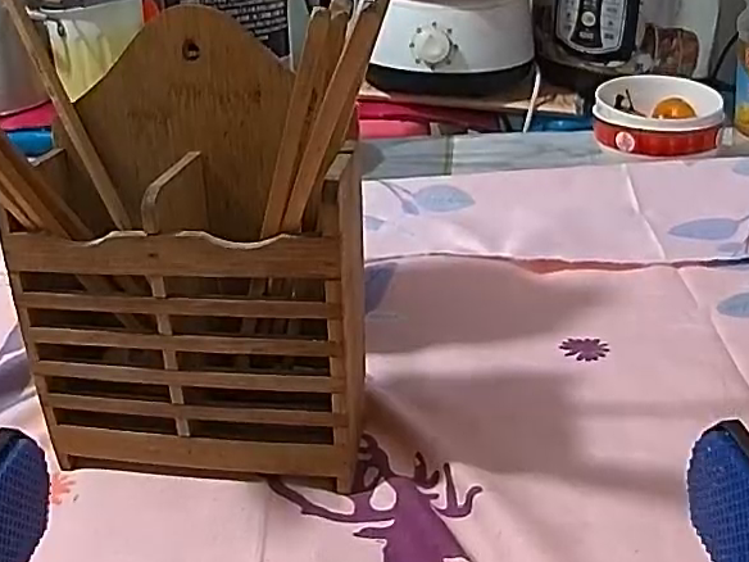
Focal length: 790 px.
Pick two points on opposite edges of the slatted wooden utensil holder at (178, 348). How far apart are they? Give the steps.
Actual span ≈ 20.4 cm
Edges: (177, 8), (183, 474)
Apparent span = sqrt((183 - 177)^2 + (474 - 8)^2) = 466 px
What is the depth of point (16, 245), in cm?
30.6
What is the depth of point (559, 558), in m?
0.272
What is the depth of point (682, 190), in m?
0.579
